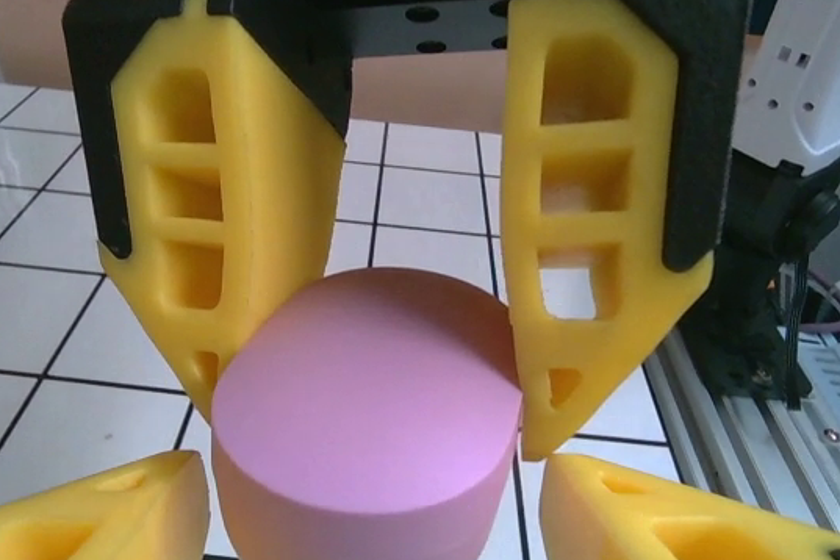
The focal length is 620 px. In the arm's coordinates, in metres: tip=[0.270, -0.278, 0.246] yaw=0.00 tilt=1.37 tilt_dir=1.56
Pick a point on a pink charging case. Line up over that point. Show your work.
Pink charging case: at (368, 459)
Spot straight below the gripper: (373, 483)
Offset right in the picture ≈ -0.002 m
Offset up in the picture ≈ -0.011 m (measured parallel to the ground, though from here the point appears above the landing spot)
Picture right, in the arm's axes = (cos(yaw), sin(yaw)) = (cos(0.00), sin(0.00)) = (1.000, 0.000)
Picture up, in the arm's axes = (-sin(yaw), cos(yaw)) = (0.000, 1.000)
Move = offset right · picture right + offset up · picture up = -0.002 · (1.000, 0.000) + (-0.011) · (0.000, 1.000) = (-0.002, -0.011) m
New position = tip + move = (0.270, -0.278) + (-0.002, -0.011) = (0.268, -0.289) m
Distance to move = √((-0.002)² + (-0.011)²) = 0.011 m
Lined up before moving (within 0.02 m)? 0.011 < 0.02, so yes
